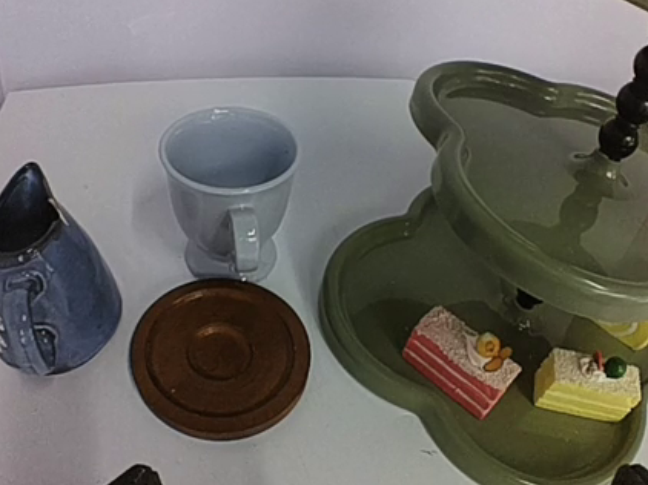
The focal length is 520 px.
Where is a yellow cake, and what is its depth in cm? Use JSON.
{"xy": [585, 384], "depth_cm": 30.0}
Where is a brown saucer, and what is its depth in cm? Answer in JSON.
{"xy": [217, 355], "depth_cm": 29.5}
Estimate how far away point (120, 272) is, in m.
0.33
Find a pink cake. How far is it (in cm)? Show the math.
Position in the image: (462, 359)
Opposite edges: (414, 327), (503, 395)
Span in the image = √((503 − 414)² + (395 − 327)²) = 112 px
Real span ≈ 6.6 cm
Distance = focal length × real span ÷ span in the image = 520 × 6.6 ÷ 112 = 30.6 cm
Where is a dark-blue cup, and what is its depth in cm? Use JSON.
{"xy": [39, 286], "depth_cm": 22.7}
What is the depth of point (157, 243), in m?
0.35
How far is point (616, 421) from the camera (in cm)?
31.7
